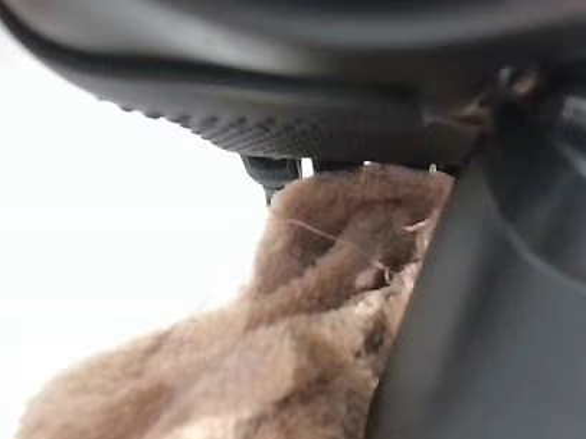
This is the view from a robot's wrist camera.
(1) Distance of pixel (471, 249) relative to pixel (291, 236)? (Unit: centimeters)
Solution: Approx. 5.4 cm.
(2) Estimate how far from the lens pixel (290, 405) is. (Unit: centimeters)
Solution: Approx. 7.6 cm.
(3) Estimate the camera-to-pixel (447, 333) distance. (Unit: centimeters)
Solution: Approx. 5.6 cm.
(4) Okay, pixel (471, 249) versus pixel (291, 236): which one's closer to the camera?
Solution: Pixel (471, 249).
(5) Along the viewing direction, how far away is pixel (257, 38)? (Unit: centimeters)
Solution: Approx. 5.3 cm.
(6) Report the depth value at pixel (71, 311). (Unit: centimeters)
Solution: Approx. 17.3 cm.
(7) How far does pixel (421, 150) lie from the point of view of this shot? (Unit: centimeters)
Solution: Approx. 7.4 cm.
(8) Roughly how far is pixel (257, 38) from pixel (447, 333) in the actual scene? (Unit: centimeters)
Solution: Approx. 4.3 cm.
